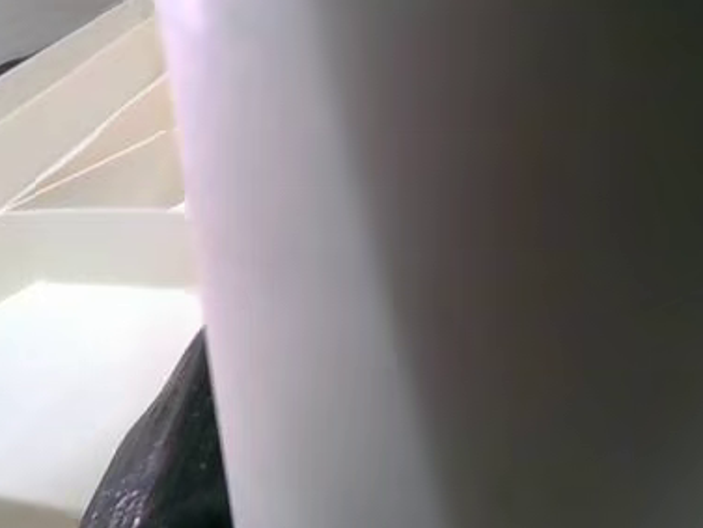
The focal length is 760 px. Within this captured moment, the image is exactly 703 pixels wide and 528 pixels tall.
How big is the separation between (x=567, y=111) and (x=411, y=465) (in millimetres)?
28

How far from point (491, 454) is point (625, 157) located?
0.076ft

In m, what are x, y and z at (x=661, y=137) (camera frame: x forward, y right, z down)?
(0.044, 0.019, -0.008)

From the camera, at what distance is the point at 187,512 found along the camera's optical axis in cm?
6.3

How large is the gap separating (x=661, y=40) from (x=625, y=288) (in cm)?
1.6

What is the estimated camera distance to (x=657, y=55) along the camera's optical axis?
42 mm

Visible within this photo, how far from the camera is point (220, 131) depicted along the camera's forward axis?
58 mm

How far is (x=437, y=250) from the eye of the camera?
0.164 feet

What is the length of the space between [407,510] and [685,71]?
0.037 metres

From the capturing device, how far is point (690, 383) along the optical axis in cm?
5.1

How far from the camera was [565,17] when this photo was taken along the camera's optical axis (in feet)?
0.137

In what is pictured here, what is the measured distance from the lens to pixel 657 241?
4.7 centimetres

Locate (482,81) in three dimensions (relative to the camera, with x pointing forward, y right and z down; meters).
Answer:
(0.045, 0.008, -0.011)

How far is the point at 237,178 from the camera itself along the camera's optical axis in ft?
0.191

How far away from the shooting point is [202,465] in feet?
0.216

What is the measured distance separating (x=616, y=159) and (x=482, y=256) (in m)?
0.011

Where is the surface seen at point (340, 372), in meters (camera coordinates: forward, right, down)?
(0.056, -0.001, 0.008)
